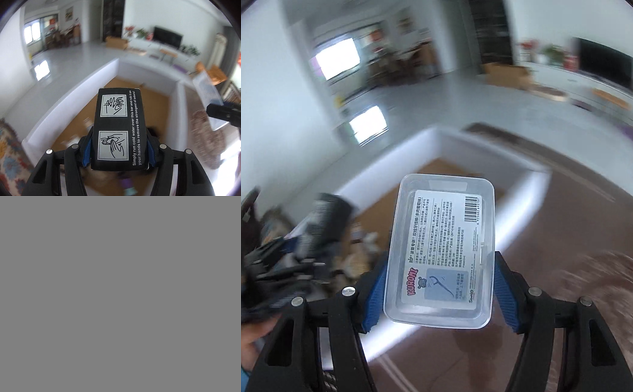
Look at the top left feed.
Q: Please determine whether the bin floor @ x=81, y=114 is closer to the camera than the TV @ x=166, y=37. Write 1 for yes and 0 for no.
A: 1
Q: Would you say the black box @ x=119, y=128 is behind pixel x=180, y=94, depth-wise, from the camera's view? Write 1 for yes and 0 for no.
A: 0
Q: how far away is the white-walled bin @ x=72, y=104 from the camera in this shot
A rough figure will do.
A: Close to 26 centimetres.
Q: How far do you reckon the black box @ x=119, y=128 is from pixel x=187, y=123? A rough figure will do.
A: Best guess: 35 centimetres.
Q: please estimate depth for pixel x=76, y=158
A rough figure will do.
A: It's roughly 6 centimetres from the lens.
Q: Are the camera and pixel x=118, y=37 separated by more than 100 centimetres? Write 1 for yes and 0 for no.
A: 1
